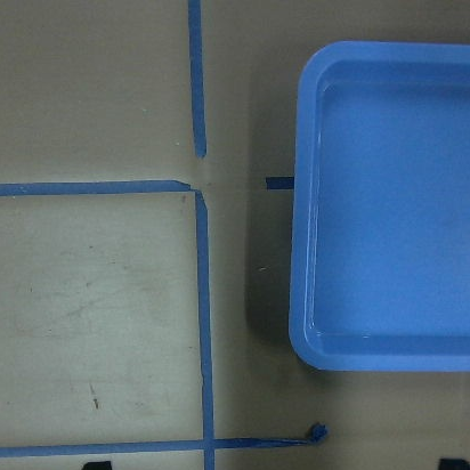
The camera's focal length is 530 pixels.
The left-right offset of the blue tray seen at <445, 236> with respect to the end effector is 169 millimeters right.
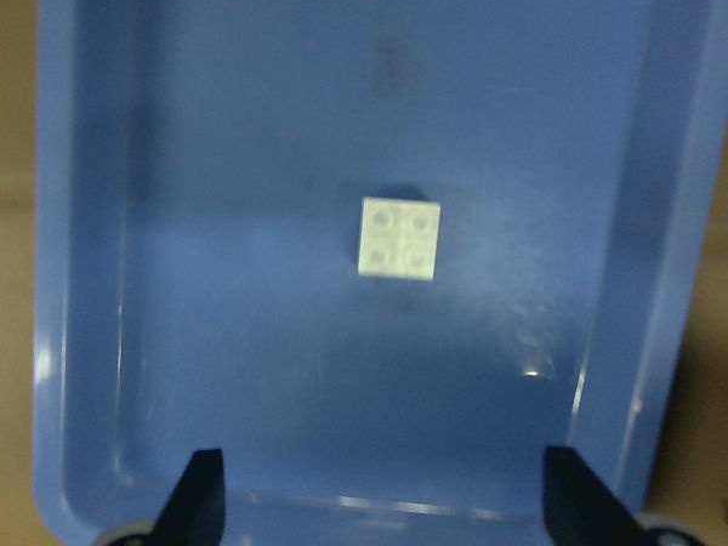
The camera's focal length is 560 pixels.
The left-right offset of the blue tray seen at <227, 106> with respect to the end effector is 60 millimeters left.
